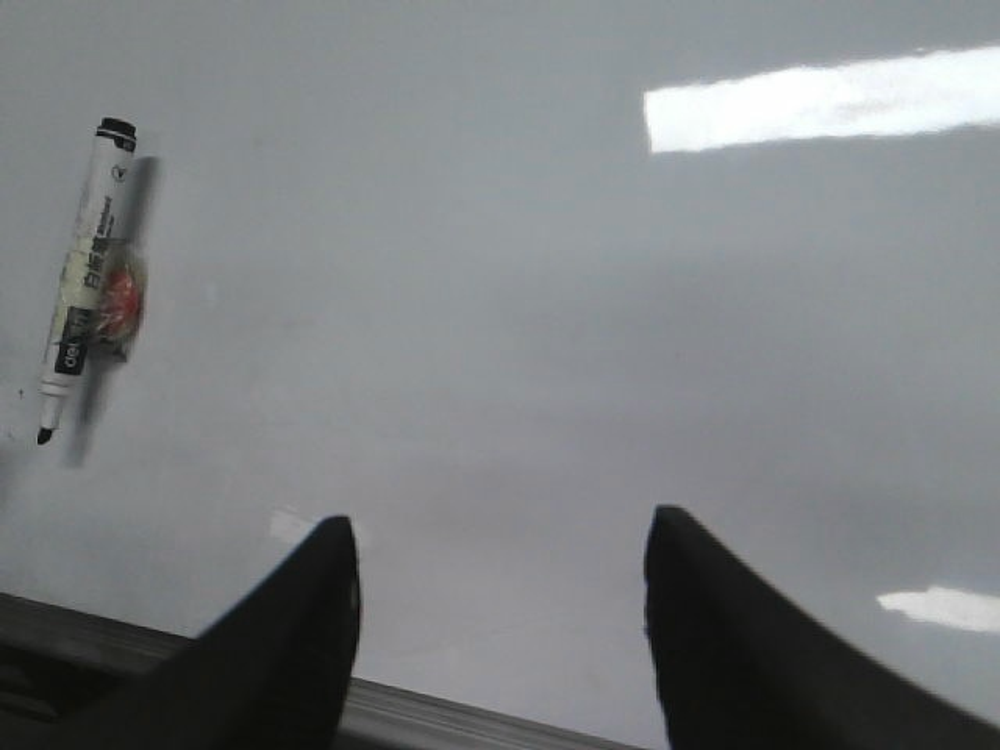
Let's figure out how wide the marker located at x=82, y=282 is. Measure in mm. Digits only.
18
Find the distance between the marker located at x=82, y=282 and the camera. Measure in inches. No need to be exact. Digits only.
13
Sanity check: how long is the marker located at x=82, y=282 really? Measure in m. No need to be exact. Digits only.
0.15
